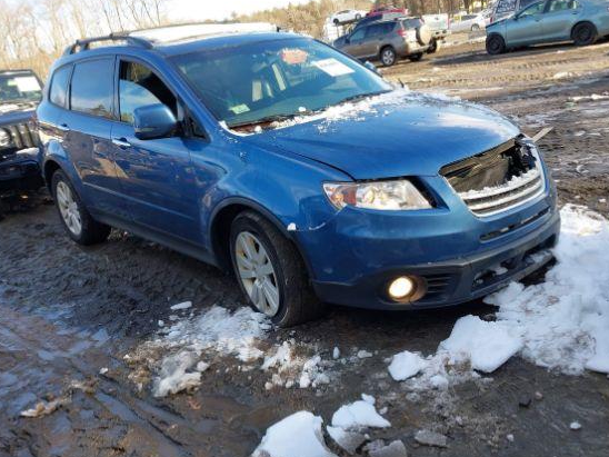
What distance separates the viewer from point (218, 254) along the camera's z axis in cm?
400

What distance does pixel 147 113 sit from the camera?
386 cm

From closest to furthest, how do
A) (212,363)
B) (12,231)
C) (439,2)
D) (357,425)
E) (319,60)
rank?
(357,425) < (212,363) < (319,60) < (12,231) < (439,2)

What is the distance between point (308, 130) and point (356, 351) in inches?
51.8

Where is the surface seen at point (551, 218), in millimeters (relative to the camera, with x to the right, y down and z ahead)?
(1459, -59, 3665)

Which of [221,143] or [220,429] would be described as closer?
[220,429]

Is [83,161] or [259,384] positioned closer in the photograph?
[259,384]

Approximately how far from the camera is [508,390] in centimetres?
289

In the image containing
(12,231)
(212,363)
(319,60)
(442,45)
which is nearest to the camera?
(212,363)

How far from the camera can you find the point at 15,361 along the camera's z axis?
4019 mm

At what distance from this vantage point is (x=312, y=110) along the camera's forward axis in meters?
4.06

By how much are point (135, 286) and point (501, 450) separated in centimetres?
331

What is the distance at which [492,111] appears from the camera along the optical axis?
13.7 feet

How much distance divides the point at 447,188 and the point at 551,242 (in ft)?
3.29

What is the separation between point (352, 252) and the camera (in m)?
3.18

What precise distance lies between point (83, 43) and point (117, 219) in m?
1.70

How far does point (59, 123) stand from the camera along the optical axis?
5.63 metres

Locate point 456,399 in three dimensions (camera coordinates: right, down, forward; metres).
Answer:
(0.71, 0.80, 2.89)

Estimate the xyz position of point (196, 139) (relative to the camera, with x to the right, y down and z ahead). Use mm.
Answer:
(-688, -564, 3907)

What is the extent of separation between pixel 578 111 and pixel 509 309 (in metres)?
6.33

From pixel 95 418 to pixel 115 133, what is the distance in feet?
7.50

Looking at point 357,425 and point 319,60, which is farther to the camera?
point 319,60

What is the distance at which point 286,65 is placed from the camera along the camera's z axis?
14.7ft
